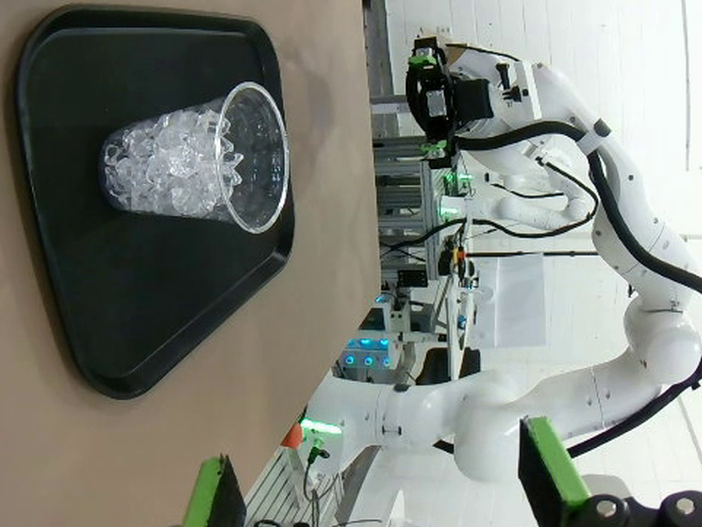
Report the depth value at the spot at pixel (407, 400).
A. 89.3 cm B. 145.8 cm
A.
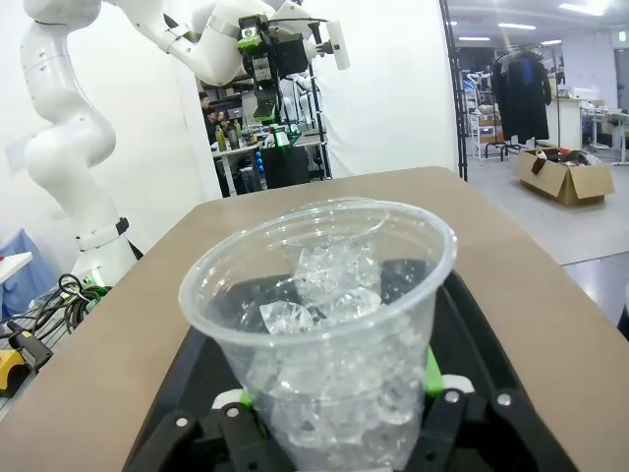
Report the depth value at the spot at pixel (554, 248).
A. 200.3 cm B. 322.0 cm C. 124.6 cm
A.
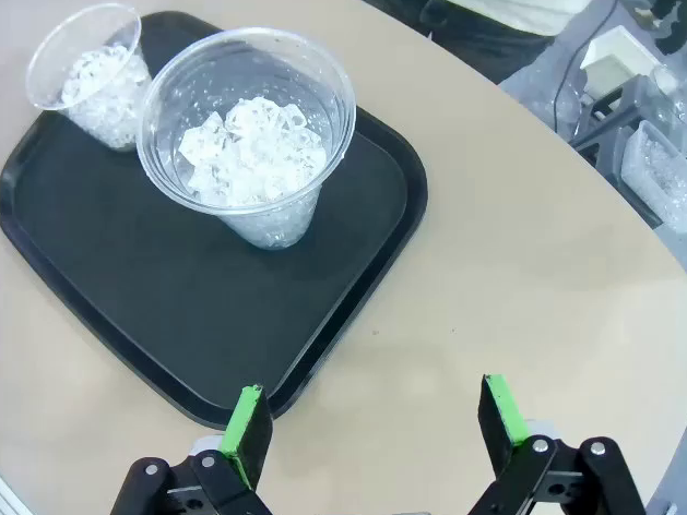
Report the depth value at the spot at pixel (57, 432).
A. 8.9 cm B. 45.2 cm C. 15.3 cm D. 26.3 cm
D.
